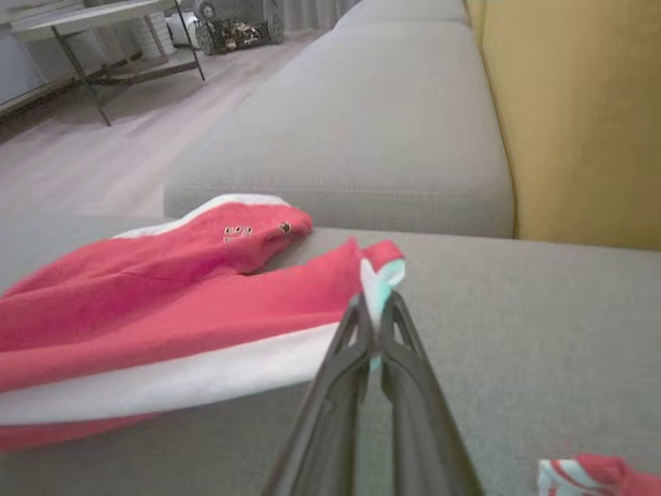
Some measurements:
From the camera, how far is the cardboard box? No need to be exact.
I don't see a cardboard box.
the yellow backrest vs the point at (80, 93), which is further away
The point at (80, 93).
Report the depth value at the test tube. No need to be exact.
There isn't a test tube in this view.
